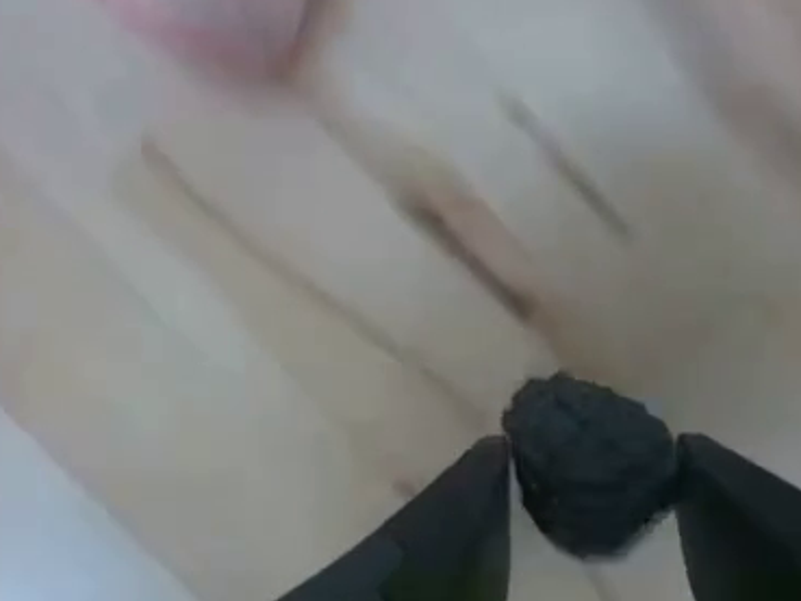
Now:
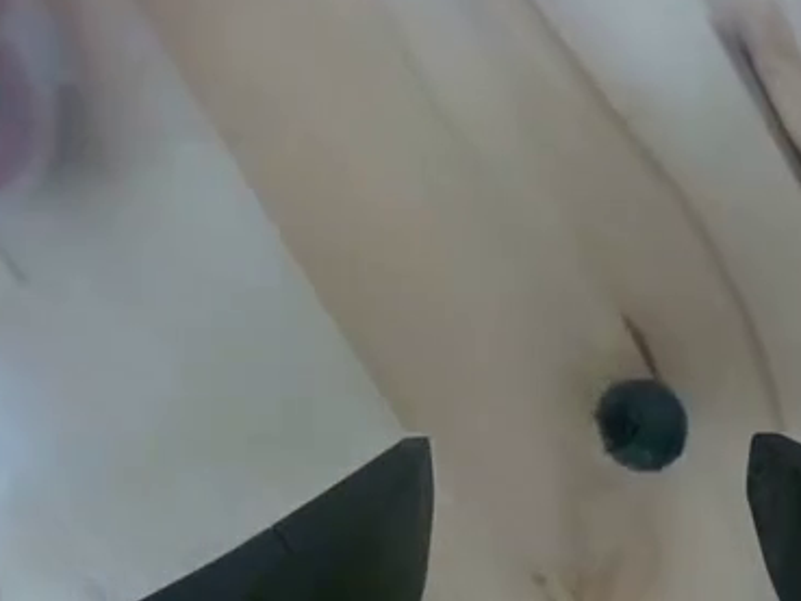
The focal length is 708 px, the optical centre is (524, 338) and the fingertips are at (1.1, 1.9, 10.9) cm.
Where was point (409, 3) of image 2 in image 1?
[122, 249]
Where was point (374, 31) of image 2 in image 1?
[100, 280]
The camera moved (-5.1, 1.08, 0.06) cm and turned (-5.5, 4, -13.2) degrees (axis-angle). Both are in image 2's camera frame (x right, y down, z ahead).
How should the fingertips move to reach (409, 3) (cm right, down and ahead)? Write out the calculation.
Match in image 1: (122, 249)
Lens distortion: small
Without the rotation = (122, 249) rotated by (5.5, -4, 13.2) degrees = (85, 72)
Disparity in x = 85 - 409 = -324 px
Pixels from centre = 85 - 524 = -439 px
Depth = (focal length × move right - pixels from centre × move ahead) / disparity = (708 × (-5.1) - (-439) × 0.06) / (-324) = (-3610.8 - (-26.34)) / (-324) = -3584.46 / (-324) = 11.1 cm
Right of the camera = (x - centre x) × depth / focal length = (409 - 524) × 11.1 / 708 = -1.8 cm
Down from the camera = (y - centre y) × depth / focal length = (3 - 338) × 11.1 / 708 = -5.3 cm
Offset = (right, down, depth) - fingertips = (-1.8, -5.3, 11.1) - (1.1, 1.9, 10.9) = (-2.9, -7.2, 0.2) cm
Would the fingertips close on that exact spot? no
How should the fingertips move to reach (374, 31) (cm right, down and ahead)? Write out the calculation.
Match in image 1: (100, 280)
Lens distortion: small
Without the rotation = (100, 280) rotated by (5.5, -4, 13.2) degrees = (55, 99)
Disparity in x = 55 - 374 = -319 px
Pixels from centre = 55 - 524 = -469 px
Depth = (focal length × move right - pixels from centre × move ahead) / disparity = (708 × (-5.1) - (-469) × 0.06) / (-319) = (-3610.8 - (-28.14)) / (-319) = -3582.66 / (-319) = 11.2 cm
Right of the camera = (x - centre x) × depth / focal length = (374 - 524) × 11.2 / 708 = -2.4 cm
Down from the camera = (y - centre y) × depth / focal length = (31 - 338) × 11.2 / 708 = -4.9 cm
Offset = (right, down, depth) - fingertips = (-2.4, -4.9, 11.2) - (1.1, 1.9, 10.9) = (-3.5, -6.8, 0.3) cm
Would the fingertips close on that exact spot? no
